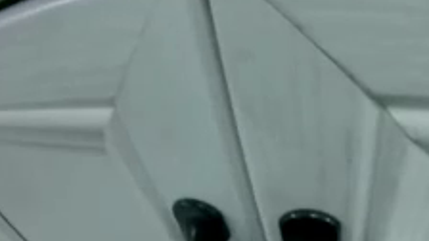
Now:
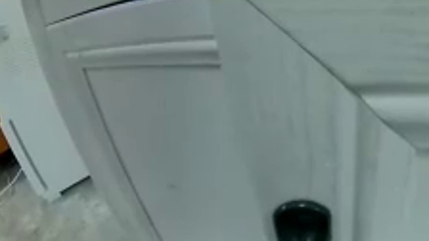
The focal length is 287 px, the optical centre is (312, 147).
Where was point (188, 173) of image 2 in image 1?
out of view
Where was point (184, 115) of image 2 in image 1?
[65, 208]
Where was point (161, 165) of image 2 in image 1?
out of view
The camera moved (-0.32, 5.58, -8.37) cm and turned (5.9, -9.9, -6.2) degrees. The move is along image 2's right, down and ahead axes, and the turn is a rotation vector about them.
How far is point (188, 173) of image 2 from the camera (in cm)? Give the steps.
Match in image 1: out of view, so can't triangulate
Depth ≈ 25.5 cm
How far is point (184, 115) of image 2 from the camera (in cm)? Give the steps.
Match in image 1: (65, 208)
Lens distortion: too large to triangulate
Depth ≈ 21.6 cm
